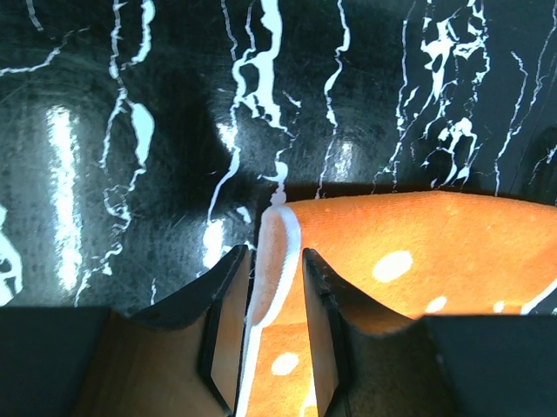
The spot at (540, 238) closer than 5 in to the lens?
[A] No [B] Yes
[A]
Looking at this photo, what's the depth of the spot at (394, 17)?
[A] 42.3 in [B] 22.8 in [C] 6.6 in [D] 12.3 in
[C]
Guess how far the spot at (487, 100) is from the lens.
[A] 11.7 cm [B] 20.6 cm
[B]
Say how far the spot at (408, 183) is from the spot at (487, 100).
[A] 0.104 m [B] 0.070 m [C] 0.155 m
[B]
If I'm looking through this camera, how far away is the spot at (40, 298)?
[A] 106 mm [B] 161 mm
[B]
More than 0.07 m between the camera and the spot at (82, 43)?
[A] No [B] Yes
[B]
